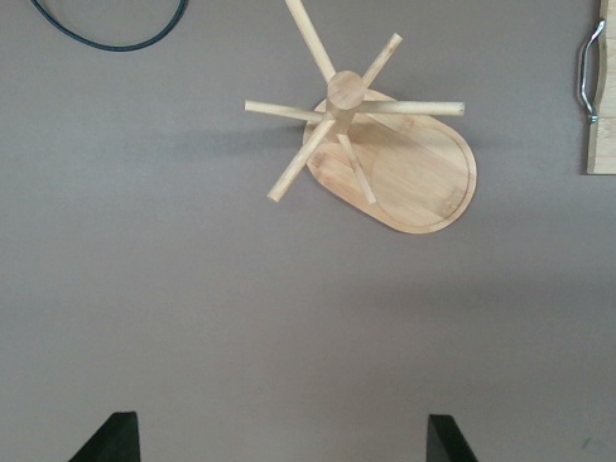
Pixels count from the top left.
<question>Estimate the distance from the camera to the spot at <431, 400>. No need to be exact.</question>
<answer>It's roughly 25 in from the lens.</answer>
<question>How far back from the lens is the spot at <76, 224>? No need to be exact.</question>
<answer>The camera is 24 in from the spot at <76, 224>.</answer>
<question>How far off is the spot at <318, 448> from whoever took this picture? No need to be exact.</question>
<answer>About 25 in from the camera.</answer>
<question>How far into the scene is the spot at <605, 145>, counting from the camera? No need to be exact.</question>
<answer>It's 23 in away.</answer>
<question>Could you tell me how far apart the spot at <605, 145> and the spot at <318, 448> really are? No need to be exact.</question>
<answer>The distance is about 21 in.</answer>
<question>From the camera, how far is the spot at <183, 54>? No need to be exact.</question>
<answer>Approximately 24 in.</answer>
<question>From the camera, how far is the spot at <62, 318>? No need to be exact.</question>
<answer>Roughly 25 in.</answer>
